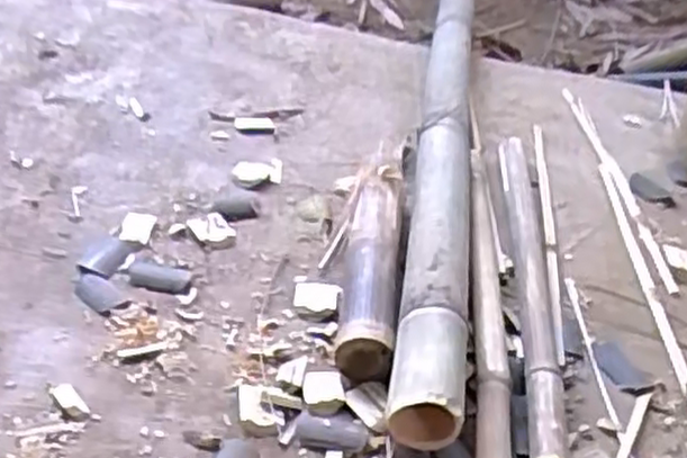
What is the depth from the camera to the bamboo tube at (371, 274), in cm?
99.7
